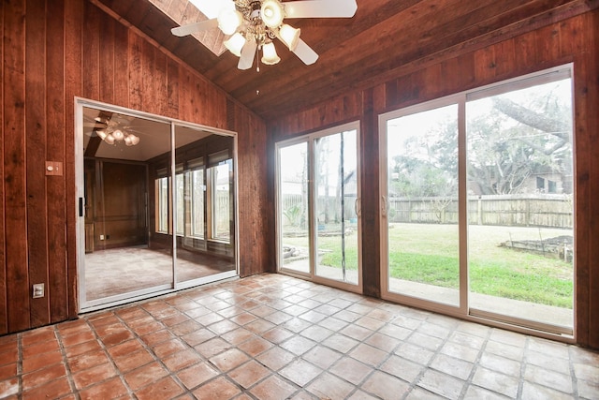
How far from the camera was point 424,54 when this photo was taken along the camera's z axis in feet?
8.50

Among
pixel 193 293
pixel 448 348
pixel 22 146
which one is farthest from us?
pixel 193 293

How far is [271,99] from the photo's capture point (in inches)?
150

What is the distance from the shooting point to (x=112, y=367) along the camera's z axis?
1829 mm

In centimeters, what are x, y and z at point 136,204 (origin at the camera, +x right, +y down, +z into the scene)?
(-394, 11, 625)

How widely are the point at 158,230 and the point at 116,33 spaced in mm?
3674

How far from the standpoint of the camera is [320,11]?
1.72 metres

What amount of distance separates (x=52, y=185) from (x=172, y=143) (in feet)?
4.49

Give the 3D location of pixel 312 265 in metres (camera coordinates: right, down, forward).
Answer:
(0.19, 0.97, 3.84)

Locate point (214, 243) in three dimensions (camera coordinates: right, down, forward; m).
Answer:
(-1.59, 0.81, 4.87)

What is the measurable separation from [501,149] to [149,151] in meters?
5.69

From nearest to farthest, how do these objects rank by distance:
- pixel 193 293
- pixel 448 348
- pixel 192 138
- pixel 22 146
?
pixel 448 348, pixel 22 146, pixel 193 293, pixel 192 138

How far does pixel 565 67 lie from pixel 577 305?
1869mm

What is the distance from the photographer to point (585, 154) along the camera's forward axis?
6.45 feet

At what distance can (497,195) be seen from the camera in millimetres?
2449

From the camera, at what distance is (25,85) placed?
2422mm

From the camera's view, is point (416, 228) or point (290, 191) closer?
point (416, 228)

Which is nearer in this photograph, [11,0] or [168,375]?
[168,375]

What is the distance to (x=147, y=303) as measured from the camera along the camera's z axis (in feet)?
9.93

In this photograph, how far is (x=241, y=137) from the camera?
13.6ft

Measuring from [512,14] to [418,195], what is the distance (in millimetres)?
1678

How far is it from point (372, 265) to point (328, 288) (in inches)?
29.7

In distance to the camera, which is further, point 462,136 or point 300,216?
point 300,216
